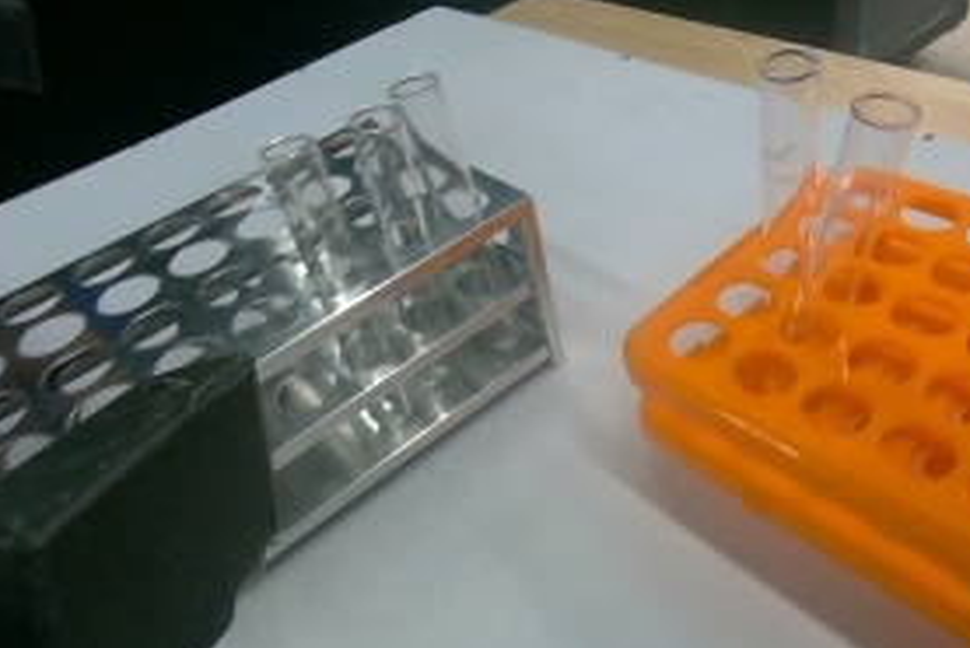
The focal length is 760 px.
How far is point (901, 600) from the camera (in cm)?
20.0
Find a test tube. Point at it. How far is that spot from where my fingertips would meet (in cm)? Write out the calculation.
Where the fingertips would meet: pixel (647, 429), depth ≈ 11.2 cm
Test tube: pixel (884, 117), depth ≈ 16.6 cm
Forward = object depth - fingertip depth = 16.6 - 11.2 = 5.4 cm
Right of the fingertips ≈ 5.6 cm
Down from the fingertips ≈ -6.5 cm
Total distance = √(forward² + right² + down²) = √(5.4² + 5.6² + (-6.5)²) = 10.1 cm
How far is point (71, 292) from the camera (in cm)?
23.6
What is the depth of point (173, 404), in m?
0.071
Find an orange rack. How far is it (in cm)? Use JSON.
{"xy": [863, 446], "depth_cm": 18.6}
